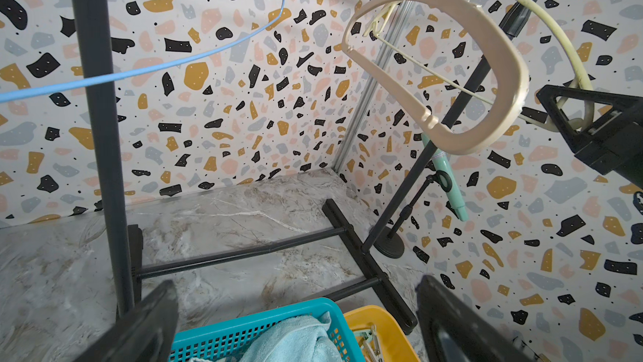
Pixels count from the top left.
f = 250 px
the teal basket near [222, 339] fingertip range (inches): 15.7
